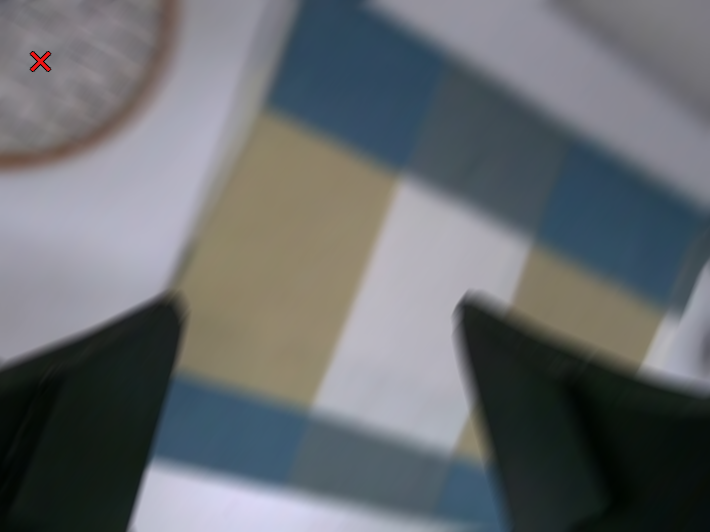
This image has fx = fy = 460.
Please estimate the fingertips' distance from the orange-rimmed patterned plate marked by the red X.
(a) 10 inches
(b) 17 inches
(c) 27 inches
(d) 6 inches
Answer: a
